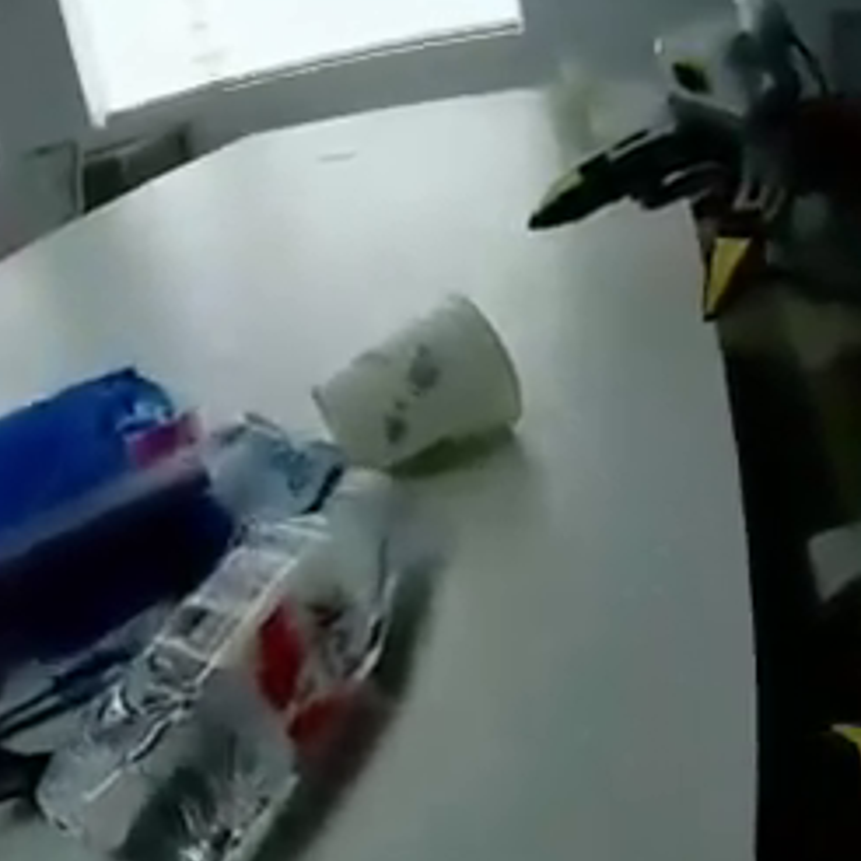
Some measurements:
In the robot's view, is the paper cup narrower than 2.5 centimeters?
no

Moving the blue pack horizontally to reach the paper cup: right or left?
right

